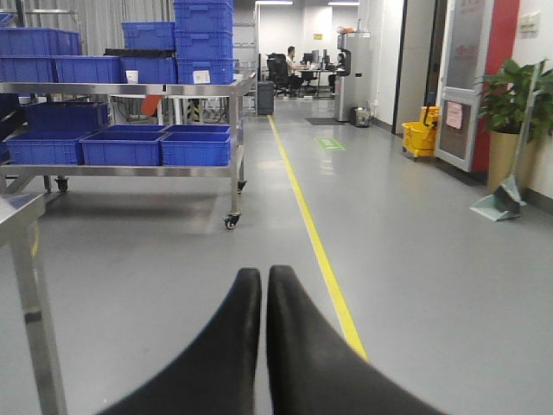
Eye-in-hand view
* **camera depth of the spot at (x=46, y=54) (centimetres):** 250
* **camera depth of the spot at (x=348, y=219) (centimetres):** 282
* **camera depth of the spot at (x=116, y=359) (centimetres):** 138
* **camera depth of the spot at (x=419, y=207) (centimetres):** 306
